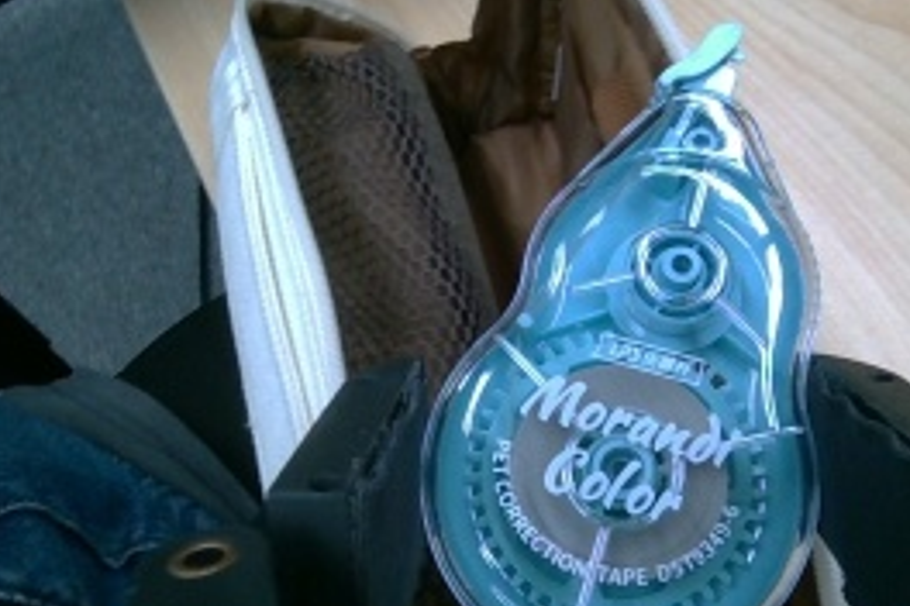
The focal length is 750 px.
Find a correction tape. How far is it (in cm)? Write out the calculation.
Pixel: (618, 466)
Opposite edges: (467, 354), (804, 354)
Span in the image = 804 − 467 = 337 px
Real span ≈ 4.2 cm
Distance = focal length × real span / span in the image = 750 × 4.2 / 337 = 9.3 cm
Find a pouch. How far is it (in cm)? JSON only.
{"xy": [401, 149], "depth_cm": 19.1}
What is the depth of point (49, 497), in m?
0.226
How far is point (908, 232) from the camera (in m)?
0.241
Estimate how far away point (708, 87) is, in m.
0.095
